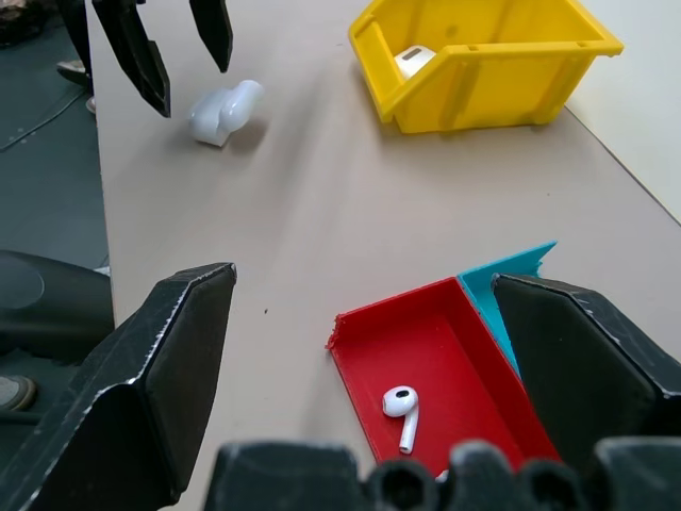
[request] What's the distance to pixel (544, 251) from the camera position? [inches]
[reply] 10.1 in
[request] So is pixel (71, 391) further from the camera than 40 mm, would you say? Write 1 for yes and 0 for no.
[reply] 1
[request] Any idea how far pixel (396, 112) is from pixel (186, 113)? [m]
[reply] 0.170 m
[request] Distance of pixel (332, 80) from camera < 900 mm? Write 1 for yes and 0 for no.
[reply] 1
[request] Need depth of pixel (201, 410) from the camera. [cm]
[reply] 7.5 cm
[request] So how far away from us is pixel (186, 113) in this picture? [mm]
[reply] 341 mm
